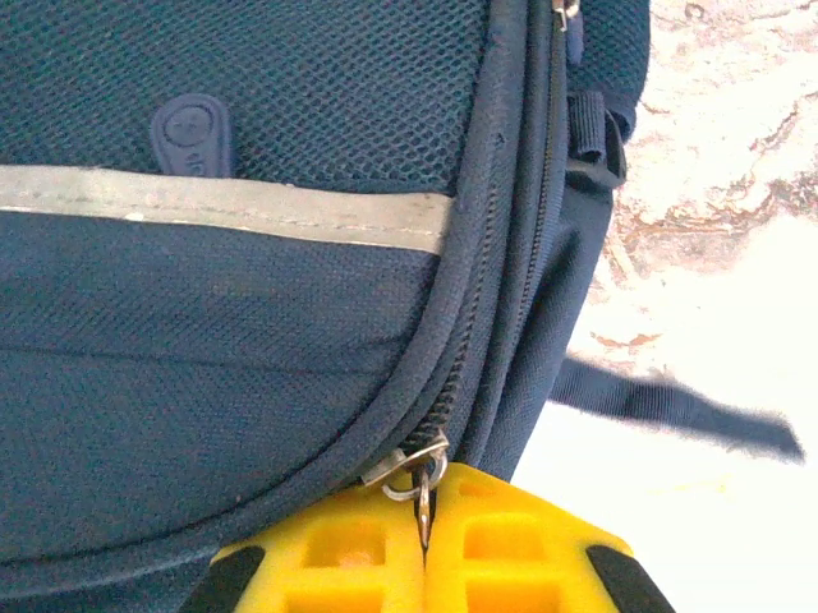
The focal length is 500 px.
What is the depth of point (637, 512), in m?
0.234
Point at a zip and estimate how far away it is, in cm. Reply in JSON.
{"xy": [401, 459], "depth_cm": 7.8}
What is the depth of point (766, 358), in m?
0.260
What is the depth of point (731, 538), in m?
0.239
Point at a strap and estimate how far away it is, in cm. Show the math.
Pixel: (586, 388)
Endpoints: (676, 426), (686, 391)
Apparent size = √((686 − 676)² + (426 − 391)²) = 36 px
True size ≈ 1.9 cm
Depth = focal length × true size ÷ apparent size = 500 × 1.9 ÷ 36 = 26.4 cm
